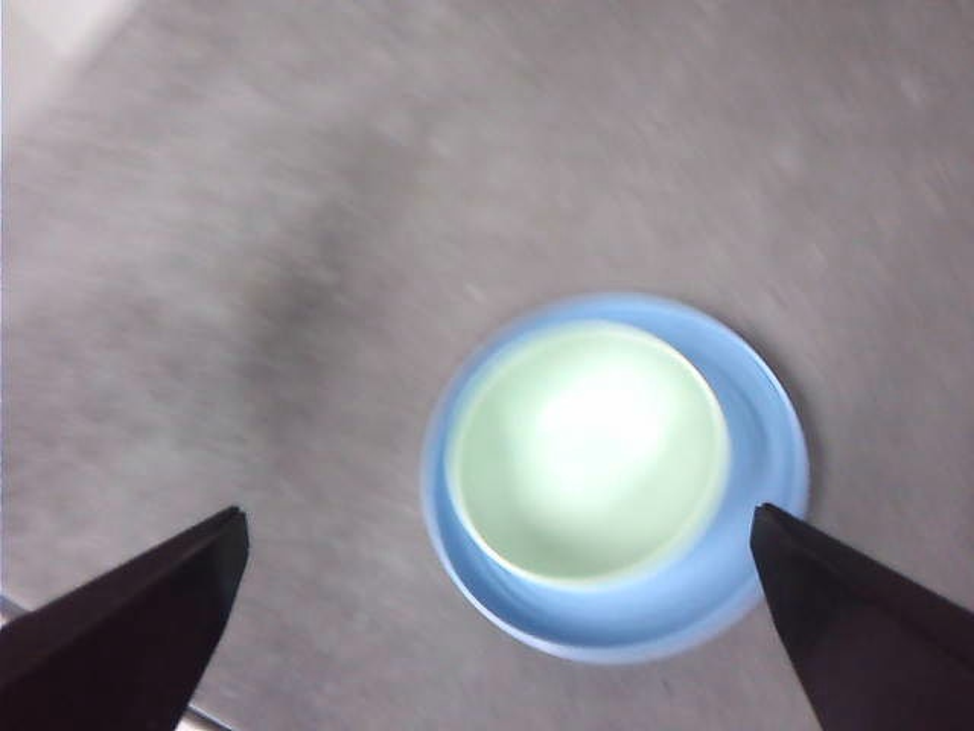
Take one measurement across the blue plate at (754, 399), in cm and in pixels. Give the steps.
Actual size ≈ 20.0 cm
Opposite edges: (522, 642), (700, 313)
Size in the image = √((700 - 522)² + (642 - 313)²) = 374 px
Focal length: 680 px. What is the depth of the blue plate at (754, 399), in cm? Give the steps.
Distance = focal length × actual size / size in the image = 680 × 20.0 / 374 = 36.4 cm
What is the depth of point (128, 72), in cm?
71.4
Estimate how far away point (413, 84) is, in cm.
57.5
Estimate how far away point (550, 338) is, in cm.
40.3
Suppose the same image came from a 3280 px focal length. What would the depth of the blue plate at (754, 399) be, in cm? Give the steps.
Distance = focal length × actual size / size in the image = 3280 × 20.0 / 374 = 175.4 cm
